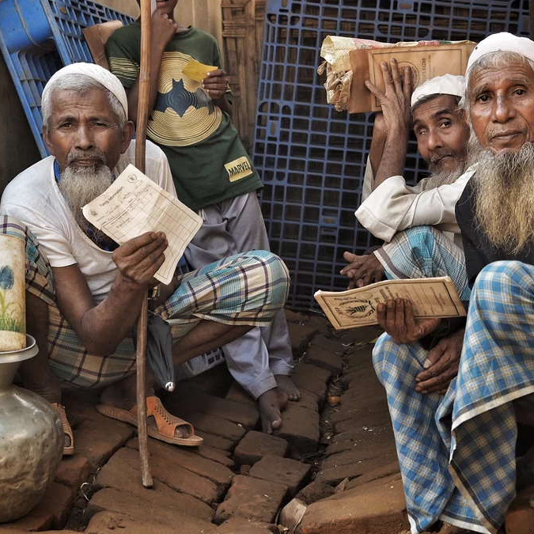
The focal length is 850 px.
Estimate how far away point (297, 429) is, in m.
3.668
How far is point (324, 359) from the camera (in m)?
4.629
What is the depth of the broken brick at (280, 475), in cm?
328.5
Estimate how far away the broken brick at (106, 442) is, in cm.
316.8
